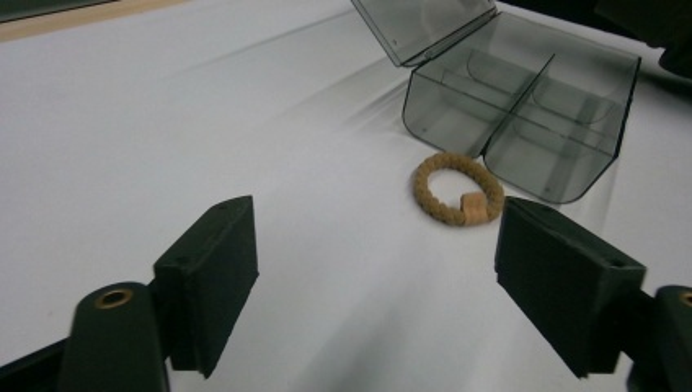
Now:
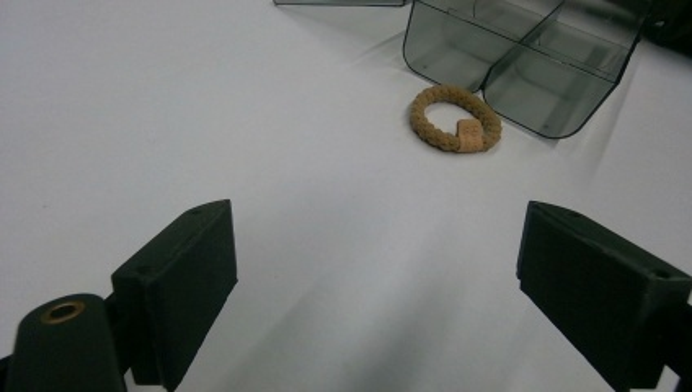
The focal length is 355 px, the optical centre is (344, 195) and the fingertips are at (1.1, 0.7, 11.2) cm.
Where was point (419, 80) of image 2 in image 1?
[419, 144]
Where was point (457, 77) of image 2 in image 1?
[457, 139]
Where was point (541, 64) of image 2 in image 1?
[535, 127]
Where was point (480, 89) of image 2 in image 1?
[481, 154]
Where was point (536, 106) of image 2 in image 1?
[535, 168]
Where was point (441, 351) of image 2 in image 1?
out of view
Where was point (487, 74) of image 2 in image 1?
[487, 141]
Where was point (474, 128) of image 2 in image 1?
[478, 201]
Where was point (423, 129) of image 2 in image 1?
[427, 204]
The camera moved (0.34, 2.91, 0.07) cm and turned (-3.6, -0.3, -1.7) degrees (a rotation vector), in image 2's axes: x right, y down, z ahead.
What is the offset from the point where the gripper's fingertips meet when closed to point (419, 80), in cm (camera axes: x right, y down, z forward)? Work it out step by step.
Match in image 1: (419, 144)
Lens distortion: small
With the camera's turn undone = (419, 144) rotated by (3.6, 0.3, 1.7) degrees = (424, 123)
Disparity in y = 123 - 80 = 43 px
Pixels from centre = 123 - 195 = -72 px
Depth = (focal length * move down - pixels from centre * move ahead) / disparity = (355 * 2.91 - (-72) * 0.07) / 43 = (1033.05 - (-5.04)) / 43 = 1038.09 / 43 = 24.1 cm
Right of the camera = (x - centre x) * depth / focal length = (419 - 344) * 24.1 / 355 = 5.1 cm
Down from the camera = (y - centre y) * depth / focal length = (80 - 195) * 24.1 / 355 = -7.8 cm
Offset = (right, down, depth) - fingertips = (5.1, -7.8, 24.1) - (1.1, 0.7, 11.2) = (4.0, -8.5, 12.9) cm
Between the fingers? no
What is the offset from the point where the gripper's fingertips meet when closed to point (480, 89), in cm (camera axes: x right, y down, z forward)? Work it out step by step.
Match in image 1: (481, 154)
Lens distortion: small
With the camera's turn undone = (481, 154) rotated by (3.6, 0.3, 1.7) degrees = (486, 135)
Disparity in y = 135 - 89 = 46 px
Pixels from centre = 135 - 195 = -60 px
Depth = (focal length * move down - pixels from centre * move ahead) / disparity = (355 * 2.91 - (-60) * 0.07) / 46 = (1033.05 - (-4.2)) / 46 = 1037.25 / 46 = 22.5 cm
Right of the camera: about 8.7 cm
Down from the camera: about -6.8 cm
Offset = (right, down, depth) - fingertips = (8.7, -6.8, 22.5) - (1.1, 0.7, 11.2) = (7.6, -7.5, 11.3) cm
Between the fingers? no
